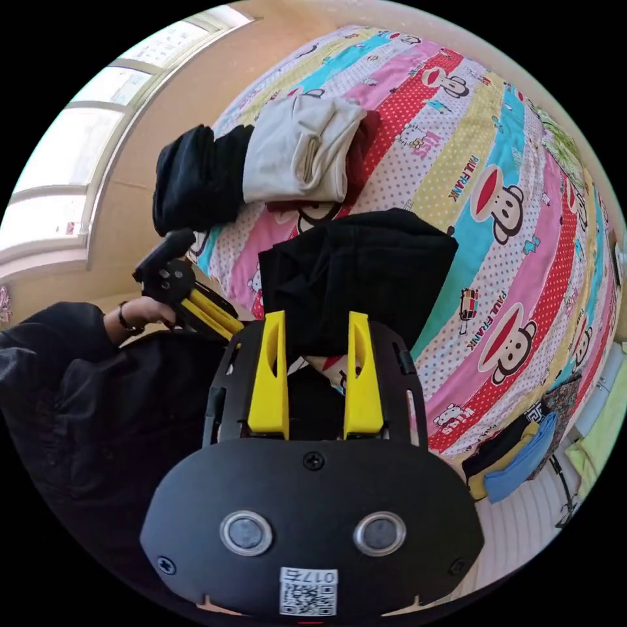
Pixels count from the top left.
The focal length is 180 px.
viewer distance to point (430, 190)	11.1 inches
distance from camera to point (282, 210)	15.4 inches
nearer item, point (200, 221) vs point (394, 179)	Point (394, 179)
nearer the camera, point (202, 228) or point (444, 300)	Point (444, 300)
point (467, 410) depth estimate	13.6 inches
